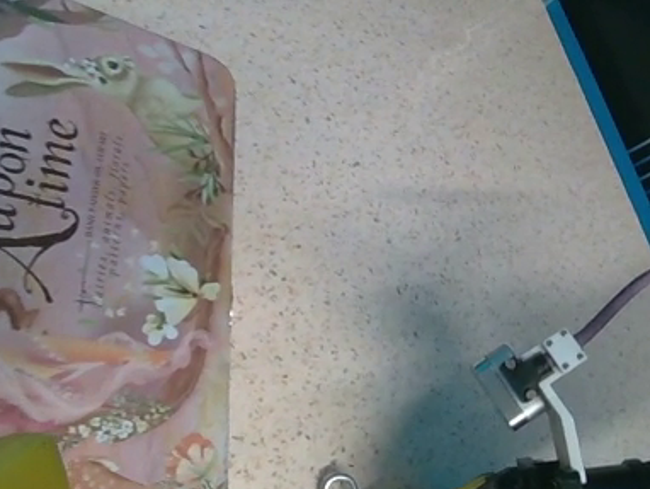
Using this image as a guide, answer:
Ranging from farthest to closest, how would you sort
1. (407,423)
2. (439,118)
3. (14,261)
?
1. (439,118)
2. (407,423)
3. (14,261)

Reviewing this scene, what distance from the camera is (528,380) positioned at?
1.099 feet

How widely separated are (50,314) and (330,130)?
0.284 m

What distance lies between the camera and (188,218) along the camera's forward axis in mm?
279

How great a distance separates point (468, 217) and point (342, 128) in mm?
130

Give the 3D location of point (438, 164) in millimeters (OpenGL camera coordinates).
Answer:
(93, 66, -536)

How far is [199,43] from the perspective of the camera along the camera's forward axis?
0.438 meters

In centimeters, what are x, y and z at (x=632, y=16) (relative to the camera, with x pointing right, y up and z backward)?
(37.8, 28.1, -77.6)

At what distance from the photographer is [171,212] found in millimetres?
276

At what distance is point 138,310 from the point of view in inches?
9.93

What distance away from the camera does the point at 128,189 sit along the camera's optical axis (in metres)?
0.269

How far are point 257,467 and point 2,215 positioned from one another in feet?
0.599

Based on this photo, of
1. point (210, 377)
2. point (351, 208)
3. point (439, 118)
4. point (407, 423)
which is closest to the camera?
point (210, 377)

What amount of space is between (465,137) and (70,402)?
430 millimetres

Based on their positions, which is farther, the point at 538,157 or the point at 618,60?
the point at 618,60

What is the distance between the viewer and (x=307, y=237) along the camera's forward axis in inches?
16.76

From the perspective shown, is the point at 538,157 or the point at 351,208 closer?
the point at 351,208

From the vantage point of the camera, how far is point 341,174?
46.6 cm

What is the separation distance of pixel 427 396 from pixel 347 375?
6.4 centimetres

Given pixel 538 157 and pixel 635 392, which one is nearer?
pixel 635 392

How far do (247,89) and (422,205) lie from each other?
6.20 inches

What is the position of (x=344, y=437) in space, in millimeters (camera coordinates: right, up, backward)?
(12, -110, -383)

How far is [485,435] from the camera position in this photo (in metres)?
0.447
